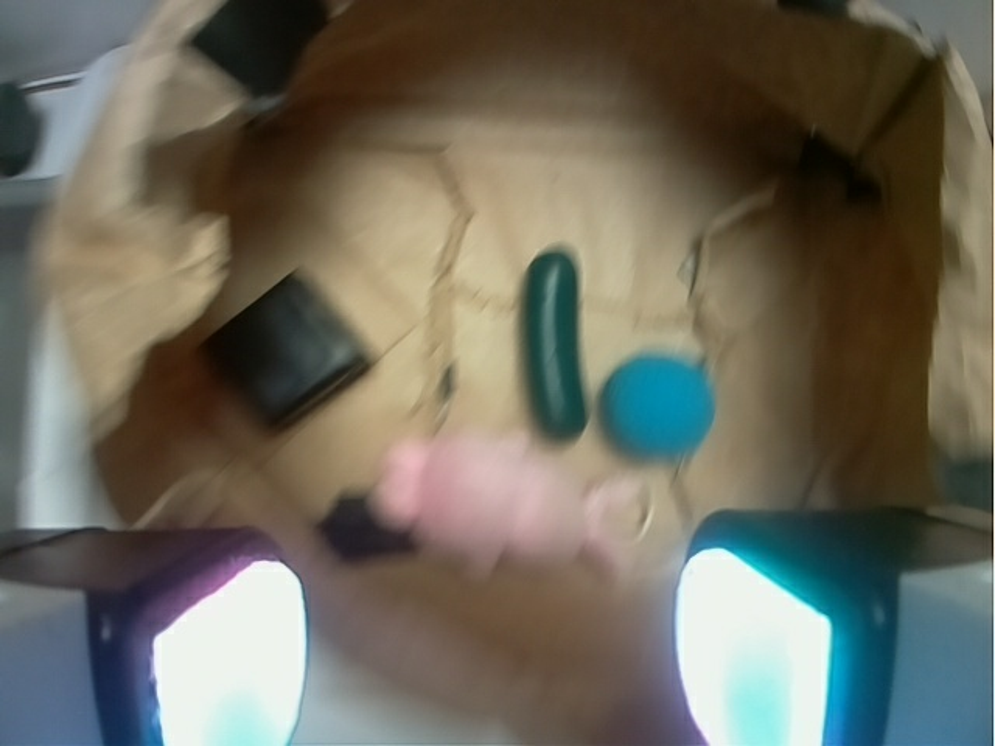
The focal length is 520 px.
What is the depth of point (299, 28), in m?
0.127
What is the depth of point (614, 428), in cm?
20.3
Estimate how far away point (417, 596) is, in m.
0.208
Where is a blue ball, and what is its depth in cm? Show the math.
Position in the image: (658, 400)
Opposite edges: (600, 406), (714, 406)
Size in pixels = 714 - 600 = 114 px
True size: about 4.2 cm
Depth = focal length * true size / size in pixels = 520 * 4.2 / 114 = 19.2 cm
